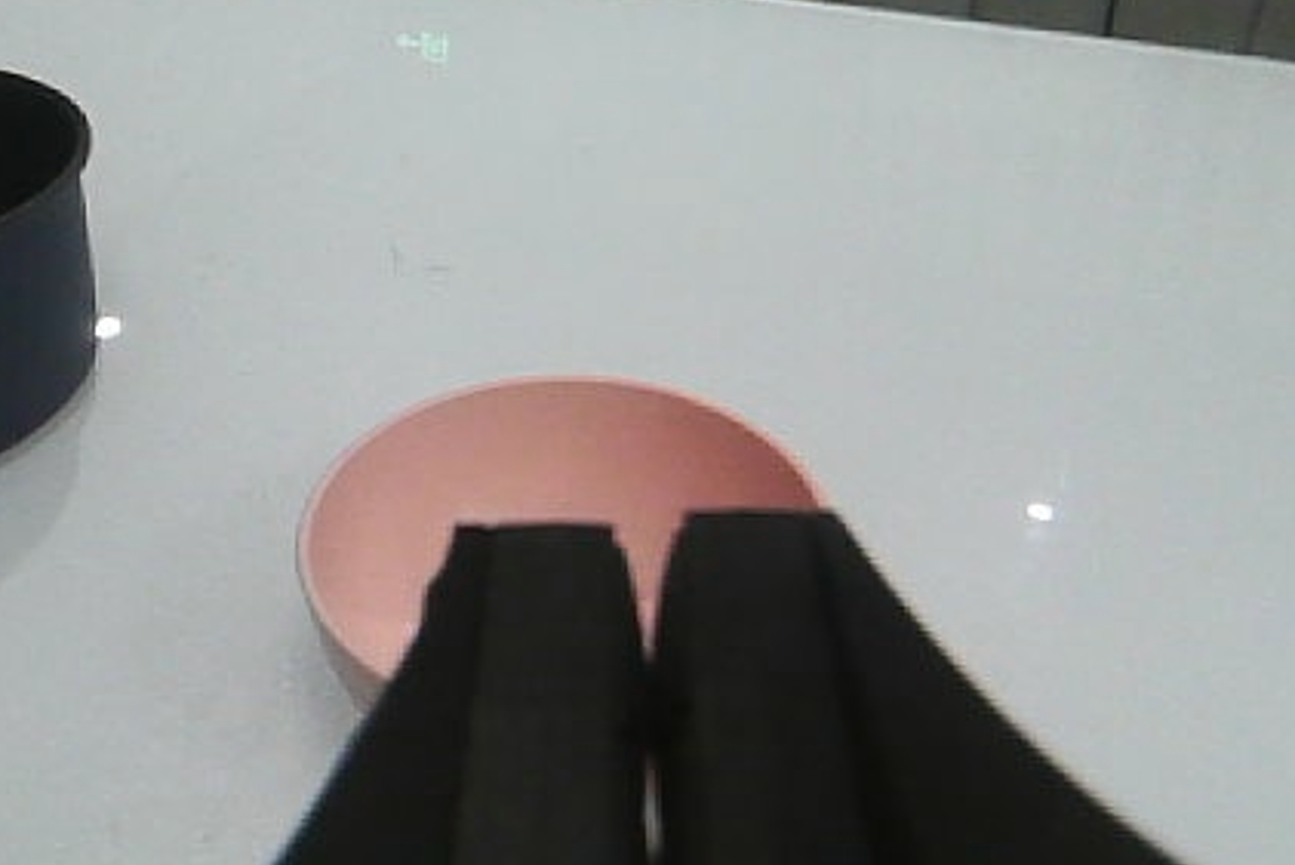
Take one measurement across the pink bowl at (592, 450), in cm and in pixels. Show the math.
True size: about 13.7 cm
Edges: (304, 575), (787, 453)
Size in the image = sqrt((787 - 304)^2 + (575 - 453)^2) = 498 px
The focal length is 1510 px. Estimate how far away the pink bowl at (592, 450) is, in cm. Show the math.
Depth = focal length * true size / size in the image = 1510 * 13.7 / 498 = 41.5 cm
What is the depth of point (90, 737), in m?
0.393
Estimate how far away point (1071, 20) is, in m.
1.297
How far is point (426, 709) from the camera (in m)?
0.087
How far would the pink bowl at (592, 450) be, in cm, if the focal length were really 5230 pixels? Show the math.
Depth = focal length * true size / size in the image = 5230 * 13.7 / 498 = 143.9 cm
